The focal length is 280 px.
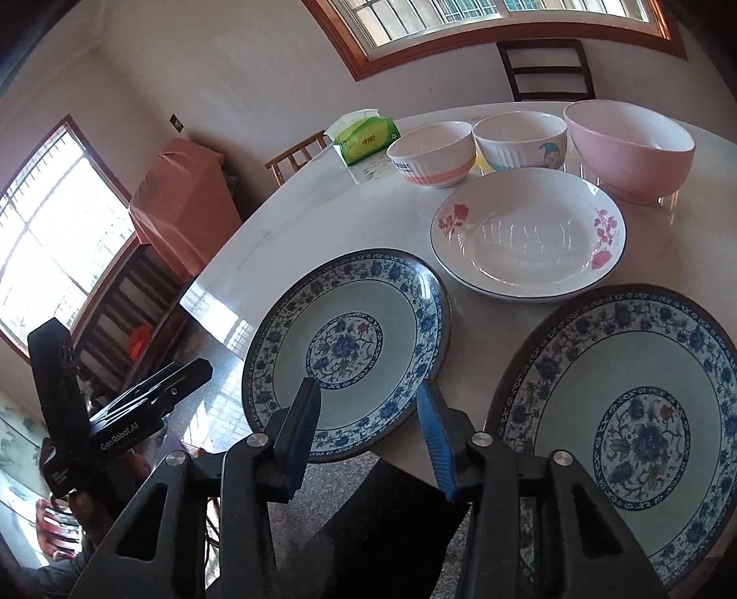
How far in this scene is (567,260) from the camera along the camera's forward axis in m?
0.183

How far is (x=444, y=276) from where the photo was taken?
0.772 ft

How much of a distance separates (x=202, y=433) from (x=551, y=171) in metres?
1.757

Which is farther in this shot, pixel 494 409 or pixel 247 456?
pixel 494 409

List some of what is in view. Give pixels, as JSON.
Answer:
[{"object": "pink bowl", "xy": [631, 148]}]

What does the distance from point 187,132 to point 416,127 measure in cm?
247.0

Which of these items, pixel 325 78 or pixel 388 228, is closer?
pixel 388 228

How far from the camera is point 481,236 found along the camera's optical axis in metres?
0.243

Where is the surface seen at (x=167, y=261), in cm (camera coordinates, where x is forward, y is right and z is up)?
(200.7, -174.4, 44.8)

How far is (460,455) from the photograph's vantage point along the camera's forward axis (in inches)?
2.77

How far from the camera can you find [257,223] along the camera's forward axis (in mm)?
588

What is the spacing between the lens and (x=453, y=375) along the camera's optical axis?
7.07 inches

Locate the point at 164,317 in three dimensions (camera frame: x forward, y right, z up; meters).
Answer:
(2.043, -1.796, -0.040)

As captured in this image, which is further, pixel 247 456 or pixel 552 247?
pixel 552 247

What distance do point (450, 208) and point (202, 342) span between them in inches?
83.70

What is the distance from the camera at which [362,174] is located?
47.2cm

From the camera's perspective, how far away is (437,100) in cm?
95.7

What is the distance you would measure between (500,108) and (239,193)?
246.4cm
